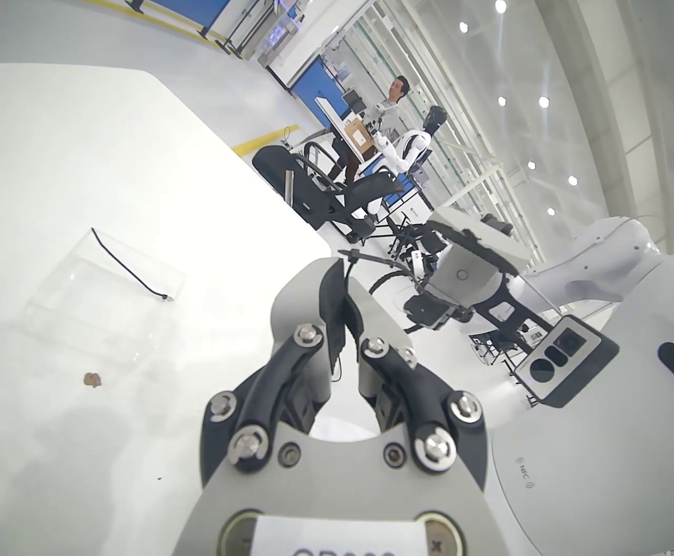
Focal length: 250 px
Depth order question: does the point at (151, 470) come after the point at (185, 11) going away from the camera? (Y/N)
N

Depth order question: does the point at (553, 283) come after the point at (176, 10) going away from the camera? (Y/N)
N

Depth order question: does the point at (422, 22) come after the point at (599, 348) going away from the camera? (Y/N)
Y

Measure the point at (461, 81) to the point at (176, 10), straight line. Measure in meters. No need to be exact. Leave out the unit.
4.7

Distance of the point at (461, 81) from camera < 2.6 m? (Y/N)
N

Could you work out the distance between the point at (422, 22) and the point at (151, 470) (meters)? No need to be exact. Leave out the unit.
6.4

